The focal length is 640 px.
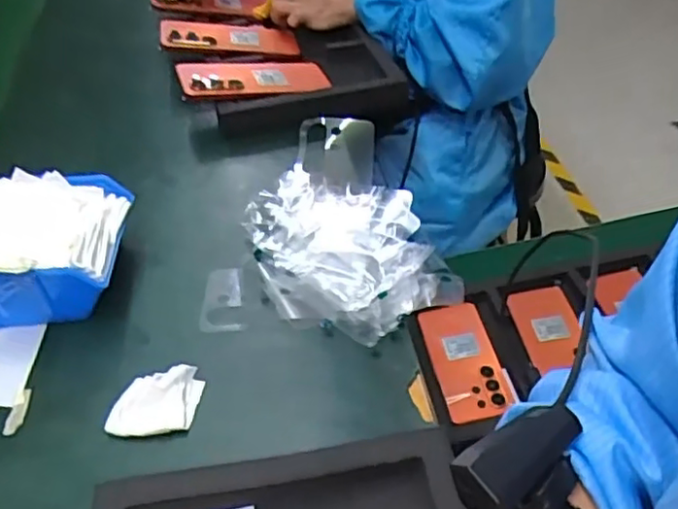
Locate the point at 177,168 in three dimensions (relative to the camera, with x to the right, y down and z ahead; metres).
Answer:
(-0.162, -0.086, 0.678)

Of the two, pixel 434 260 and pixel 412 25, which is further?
pixel 412 25

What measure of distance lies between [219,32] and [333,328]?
1.520 feet

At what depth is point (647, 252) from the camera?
82.2 centimetres

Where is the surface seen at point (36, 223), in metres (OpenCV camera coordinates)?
(-0.233, -0.023, 0.530)

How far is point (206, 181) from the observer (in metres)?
0.67

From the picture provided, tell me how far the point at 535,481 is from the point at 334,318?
245 mm

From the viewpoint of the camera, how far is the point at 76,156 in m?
0.68

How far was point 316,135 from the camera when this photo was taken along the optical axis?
647mm

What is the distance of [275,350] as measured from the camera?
503mm

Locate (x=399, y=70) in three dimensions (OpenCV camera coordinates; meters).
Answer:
(0.077, -0.227, 0.800)

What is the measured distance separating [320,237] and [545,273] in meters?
0.38

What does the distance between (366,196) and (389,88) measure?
0.19 meters

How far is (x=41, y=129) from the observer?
67.4 centimetres

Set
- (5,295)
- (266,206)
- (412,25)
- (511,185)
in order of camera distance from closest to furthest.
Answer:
1. (5,295)
2. (266,206)
3. (412,25)
4. (511,185)

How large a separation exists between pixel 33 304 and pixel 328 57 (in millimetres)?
443

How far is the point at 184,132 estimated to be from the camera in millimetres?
718

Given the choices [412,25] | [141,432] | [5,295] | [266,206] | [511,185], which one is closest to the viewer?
[141,432]

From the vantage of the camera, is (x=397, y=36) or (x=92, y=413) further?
(x=397, y=36)

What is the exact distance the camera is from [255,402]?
18.53 inches

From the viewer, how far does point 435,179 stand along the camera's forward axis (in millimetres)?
928

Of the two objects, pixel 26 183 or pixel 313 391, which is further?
pixel 26 183

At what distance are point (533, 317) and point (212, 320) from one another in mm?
419
